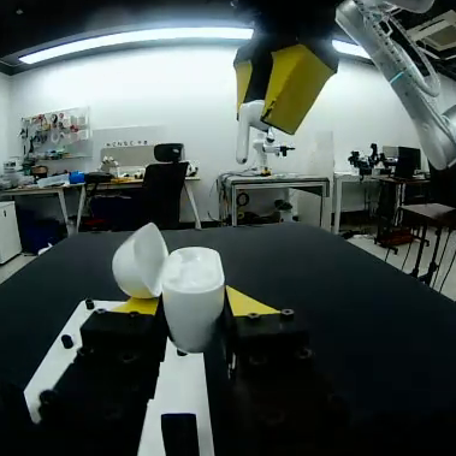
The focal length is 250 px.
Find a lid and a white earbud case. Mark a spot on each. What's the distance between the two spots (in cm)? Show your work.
Lid: at (142, 258), depth ≈ 10.7 cm
White earbud case: at (194, 302), depth ≈ 9.1 cm
Difference in the image plane ≈ 2.6 cm
Depth difference = 10.7 - 9.1 = 1.6 cm
Total distance = sqrt(difference in the image plane^2 + depth difference^2) = sqrt(2.6^2 + 1.6^2) = 3.1 cm
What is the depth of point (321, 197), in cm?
232.5
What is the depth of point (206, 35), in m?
2.534
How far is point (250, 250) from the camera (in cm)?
50.4
